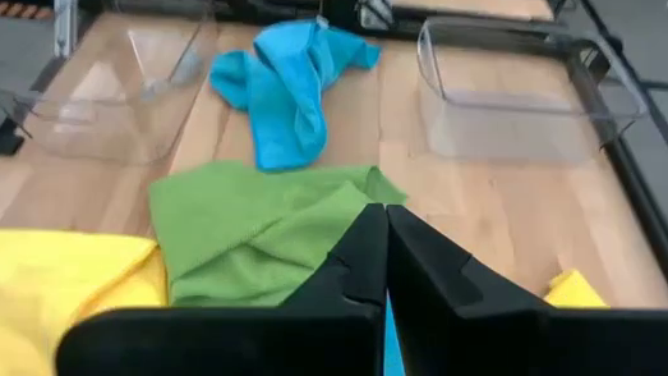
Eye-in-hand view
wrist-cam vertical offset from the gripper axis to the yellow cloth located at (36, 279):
Down: 16.2 cm.
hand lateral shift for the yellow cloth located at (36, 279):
Left: 26.4 cm.
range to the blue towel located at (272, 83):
48.7 cm.
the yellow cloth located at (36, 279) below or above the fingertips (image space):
Below.
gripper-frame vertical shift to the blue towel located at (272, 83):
Down: 4.5 cm.
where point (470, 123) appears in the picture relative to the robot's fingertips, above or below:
Above.
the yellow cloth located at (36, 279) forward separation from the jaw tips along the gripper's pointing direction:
17.8 cm.
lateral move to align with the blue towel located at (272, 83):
Left: 9.9 cm.
